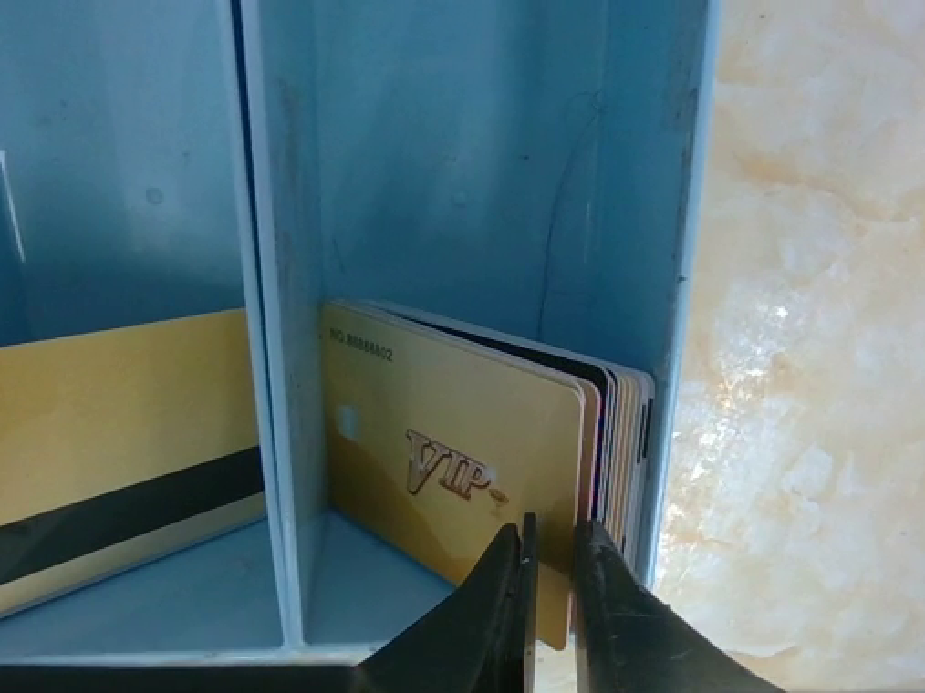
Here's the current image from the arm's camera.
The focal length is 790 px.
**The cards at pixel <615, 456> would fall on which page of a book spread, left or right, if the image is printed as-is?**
right

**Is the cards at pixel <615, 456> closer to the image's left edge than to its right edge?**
no

